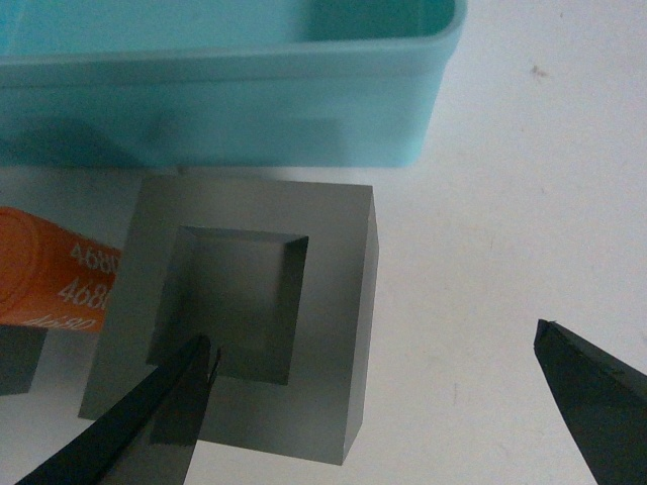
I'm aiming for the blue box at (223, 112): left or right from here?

left

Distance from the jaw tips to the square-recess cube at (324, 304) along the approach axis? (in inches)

1.1 in

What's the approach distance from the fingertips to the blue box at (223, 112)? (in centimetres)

10.7 cm

